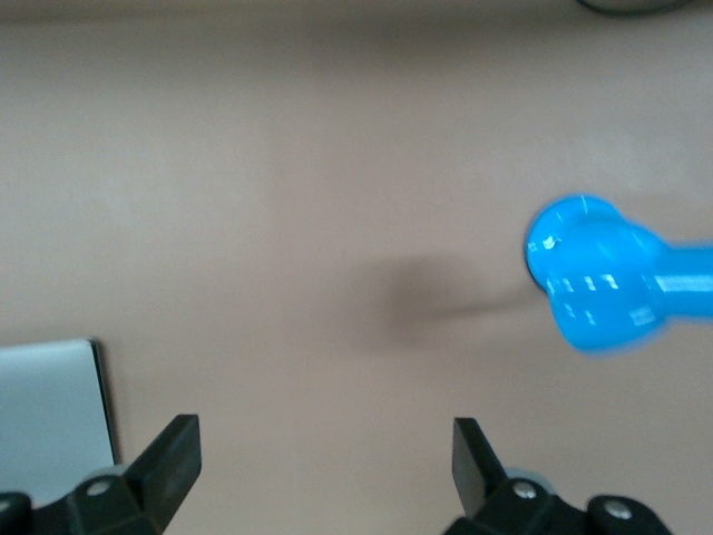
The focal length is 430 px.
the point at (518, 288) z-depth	57.4 cm
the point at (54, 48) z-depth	51.8 cm
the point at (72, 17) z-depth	51.6 cm
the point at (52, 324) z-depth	55.0 cm
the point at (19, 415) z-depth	55.1 cm
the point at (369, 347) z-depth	57.3 cm
